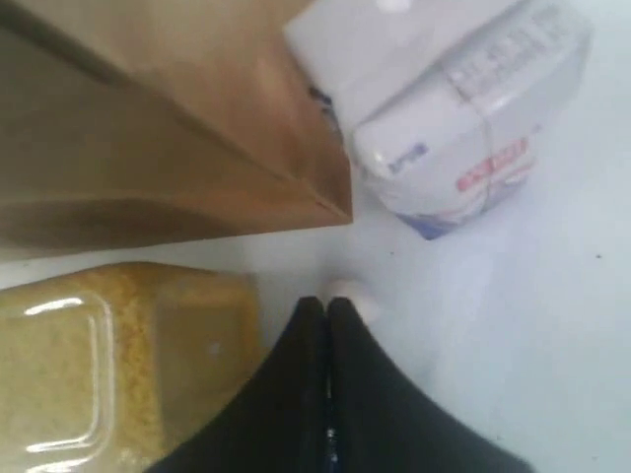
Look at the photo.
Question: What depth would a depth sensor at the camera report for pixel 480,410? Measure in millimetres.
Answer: 161 millimetres

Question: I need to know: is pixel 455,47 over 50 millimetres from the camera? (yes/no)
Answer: yes

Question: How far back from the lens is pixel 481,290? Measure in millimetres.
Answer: 170 millimetres

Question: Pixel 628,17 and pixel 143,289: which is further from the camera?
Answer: pixel 628,17

